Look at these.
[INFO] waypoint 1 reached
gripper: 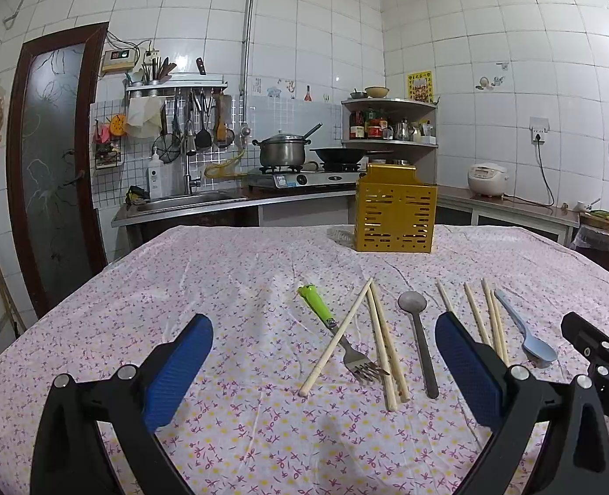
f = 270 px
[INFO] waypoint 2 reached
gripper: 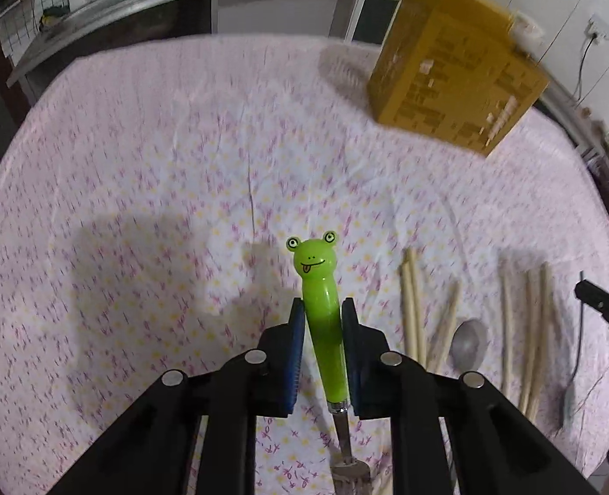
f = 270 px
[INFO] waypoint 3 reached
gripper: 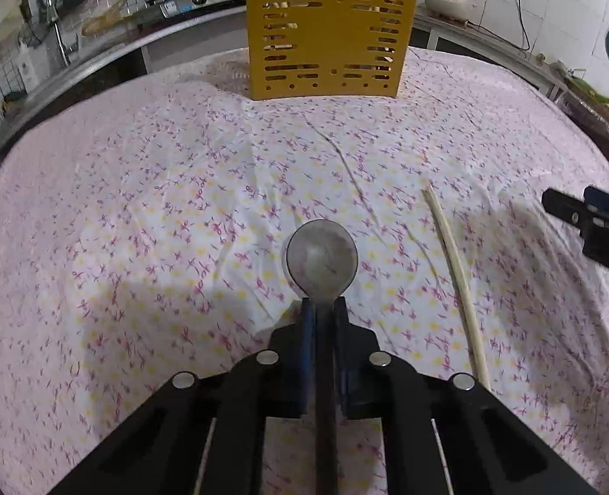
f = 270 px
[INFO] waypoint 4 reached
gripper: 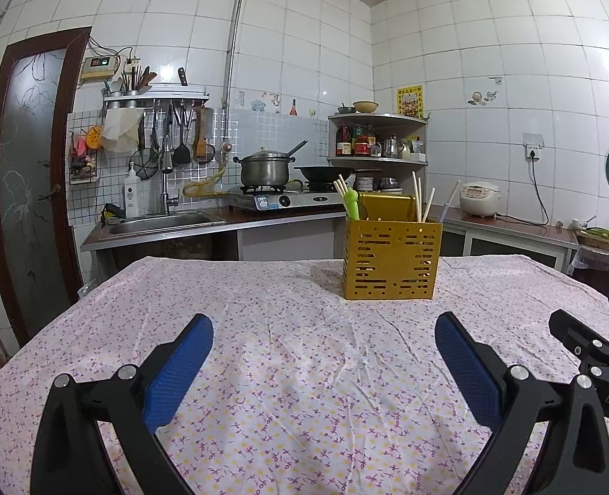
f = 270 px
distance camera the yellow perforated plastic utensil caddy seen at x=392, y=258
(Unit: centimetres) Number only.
40.9
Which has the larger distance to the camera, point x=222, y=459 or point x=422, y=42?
point x=422, y=42
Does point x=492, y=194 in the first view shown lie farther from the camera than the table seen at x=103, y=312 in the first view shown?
yes
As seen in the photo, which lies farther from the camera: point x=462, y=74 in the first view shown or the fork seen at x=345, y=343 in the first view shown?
point x=462, y=74 in the first view shown
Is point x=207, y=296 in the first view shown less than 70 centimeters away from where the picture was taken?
yes
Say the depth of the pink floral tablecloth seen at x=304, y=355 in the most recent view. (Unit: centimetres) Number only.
28.9
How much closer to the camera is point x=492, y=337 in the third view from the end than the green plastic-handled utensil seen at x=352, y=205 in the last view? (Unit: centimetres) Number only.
21.6
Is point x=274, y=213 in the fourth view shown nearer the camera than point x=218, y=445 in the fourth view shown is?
no
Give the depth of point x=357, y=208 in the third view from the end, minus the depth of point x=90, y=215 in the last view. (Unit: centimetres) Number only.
-91.1
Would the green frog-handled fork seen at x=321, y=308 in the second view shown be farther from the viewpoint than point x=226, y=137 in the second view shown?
no
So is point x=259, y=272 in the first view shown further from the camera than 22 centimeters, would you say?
yes
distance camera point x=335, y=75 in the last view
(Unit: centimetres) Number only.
182.8
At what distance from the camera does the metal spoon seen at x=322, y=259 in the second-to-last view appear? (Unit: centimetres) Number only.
13.3
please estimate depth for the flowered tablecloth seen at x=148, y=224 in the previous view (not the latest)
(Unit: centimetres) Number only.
15.2
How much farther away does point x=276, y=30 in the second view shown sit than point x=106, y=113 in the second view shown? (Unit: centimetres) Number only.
57.7
